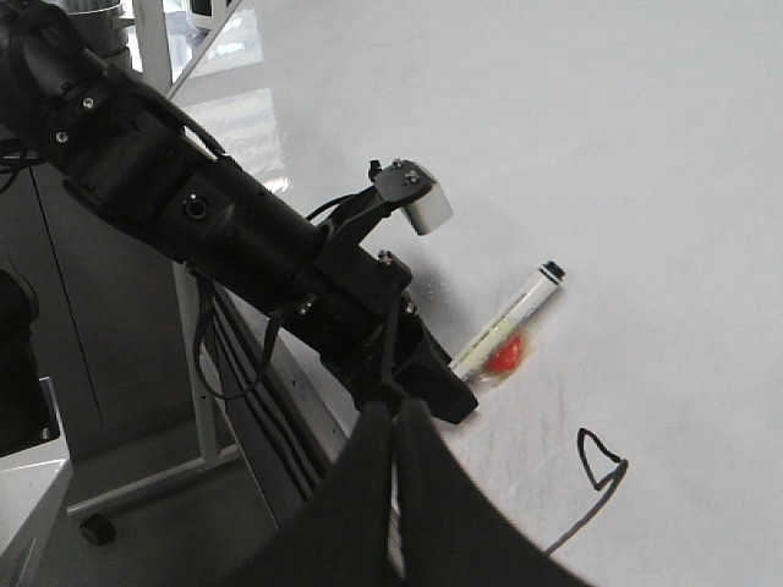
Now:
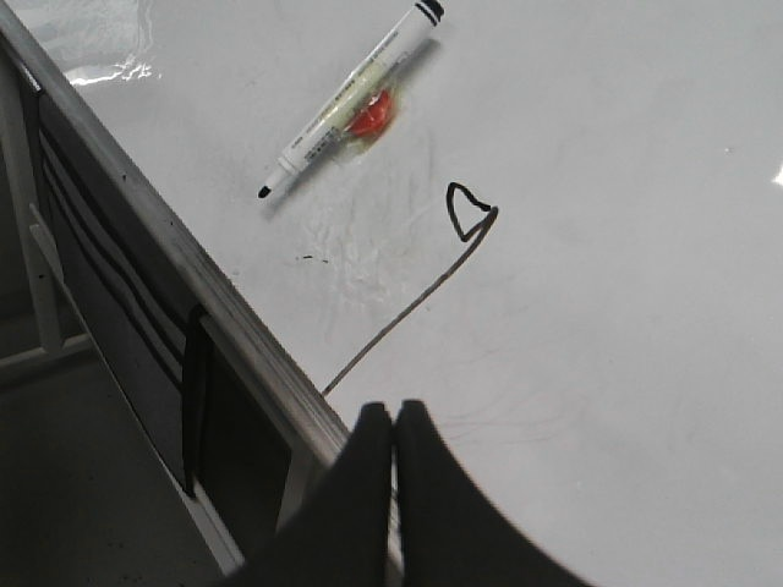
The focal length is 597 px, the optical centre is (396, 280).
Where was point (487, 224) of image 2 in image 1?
[618, 476]
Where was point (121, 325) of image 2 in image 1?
[278, 471]
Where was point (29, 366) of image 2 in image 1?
[190, 473]
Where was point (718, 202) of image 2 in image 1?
out of view
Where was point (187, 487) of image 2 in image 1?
out of view
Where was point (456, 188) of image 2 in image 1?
[586, 435]
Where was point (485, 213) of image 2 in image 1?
[615, 464]
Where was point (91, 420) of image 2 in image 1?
[241, 527]
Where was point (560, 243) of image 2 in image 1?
[691, 508]
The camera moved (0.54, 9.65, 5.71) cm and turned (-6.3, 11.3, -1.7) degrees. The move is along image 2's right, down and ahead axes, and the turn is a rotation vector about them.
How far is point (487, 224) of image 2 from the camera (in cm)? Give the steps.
Same point in image 1: (618, 476)
Lens distortion: small
Corrected for the turn = (618, 476) rotated by (6.3, -11.3, 1.7) degrees = (483, 402)
Disparity in y = 402 − 224 = 178 px
Pixels from centre = 402 − 280 = 122 px
Depth = (focal length × move down − pixels from centre × move ahead) ÷ disparity = (597 × 9.65 − 122 × 5.71) ÷ 178 = (5761.05 − 696.62) ÷ 178 = 5064.43 ÷ 178 = 28.5 cm
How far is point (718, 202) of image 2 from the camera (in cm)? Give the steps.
Same point in image 1: out of view, so can't triangulate
Depth ≈ 24.8 cm
